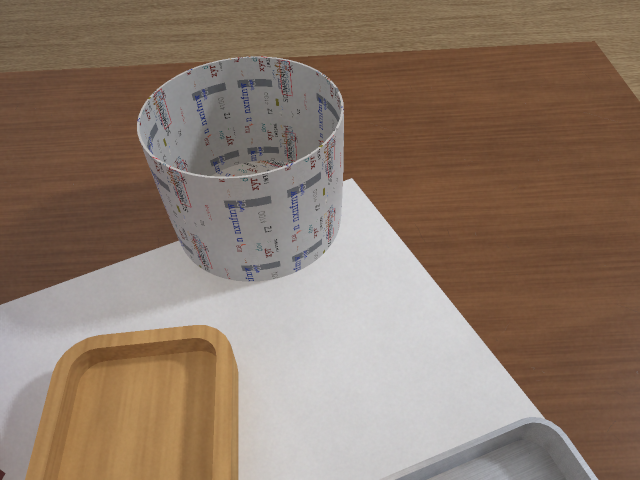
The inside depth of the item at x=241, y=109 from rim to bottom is 87 mm.
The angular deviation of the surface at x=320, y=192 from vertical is 1°.
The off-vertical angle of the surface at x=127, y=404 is 90°.
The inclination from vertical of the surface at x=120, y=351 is 0°.
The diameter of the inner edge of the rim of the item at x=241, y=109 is 120 mm.
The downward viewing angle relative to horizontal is 48°.
